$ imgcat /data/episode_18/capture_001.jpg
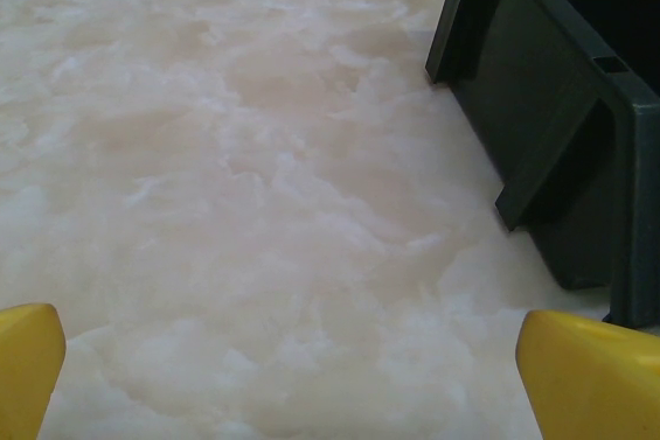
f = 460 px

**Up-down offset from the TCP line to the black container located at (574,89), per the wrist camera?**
Jog 3.3 cm up.

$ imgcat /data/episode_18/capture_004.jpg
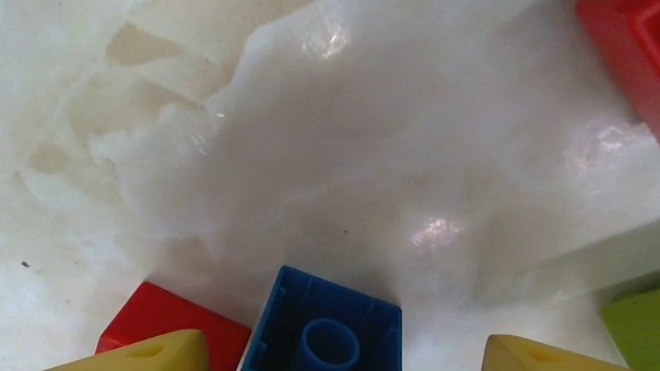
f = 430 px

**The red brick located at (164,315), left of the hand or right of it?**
Left for the red brick located at (164,315).

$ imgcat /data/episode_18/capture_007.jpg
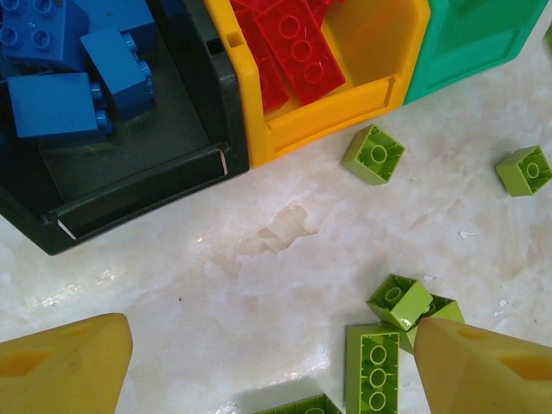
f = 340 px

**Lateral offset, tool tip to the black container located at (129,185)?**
Best guess: 7.6 cm left.

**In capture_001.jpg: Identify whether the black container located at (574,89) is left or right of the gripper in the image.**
It's right for the black container located at (574,89).

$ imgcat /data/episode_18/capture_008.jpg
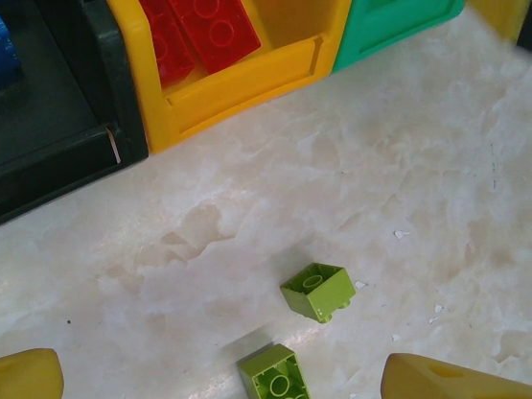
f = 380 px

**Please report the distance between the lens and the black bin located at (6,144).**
The depth is 18.9 cm.

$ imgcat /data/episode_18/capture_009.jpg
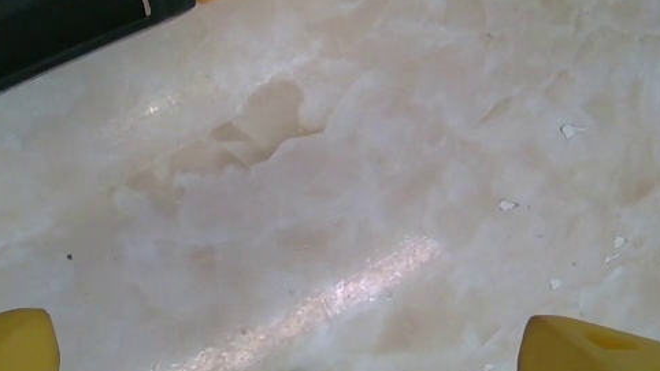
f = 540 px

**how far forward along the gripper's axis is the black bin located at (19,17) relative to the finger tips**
Around 7.2 cm to go.

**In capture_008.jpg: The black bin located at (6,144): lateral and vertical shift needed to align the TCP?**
Approximately 10.9 cm left and 2.9 cm up.

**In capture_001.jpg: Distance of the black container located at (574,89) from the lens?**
13.3 cm.

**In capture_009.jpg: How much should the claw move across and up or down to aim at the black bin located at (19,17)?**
Translate 7.1 cm left and 4.0 cm up.

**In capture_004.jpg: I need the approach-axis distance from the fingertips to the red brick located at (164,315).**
Close to 1.5 cm.

